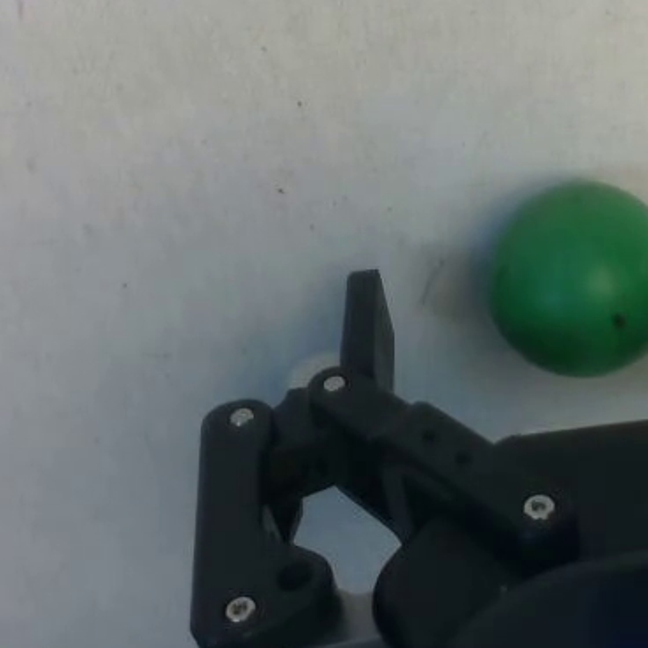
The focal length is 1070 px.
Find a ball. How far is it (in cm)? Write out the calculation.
Position in the image: (583, 294)
Edges: (570, 373), (601, 184)
Span in pixels = √((601 − 570)² + (373 − 184)²) = 192 px
Actual span ≈ 4.1 cm
Distance = focal length × actual span / span in pixels = 1070 × 4.1 / 192 = 22.8 cm
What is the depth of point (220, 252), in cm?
25.6
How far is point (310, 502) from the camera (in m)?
0.308
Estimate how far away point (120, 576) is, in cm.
32.3
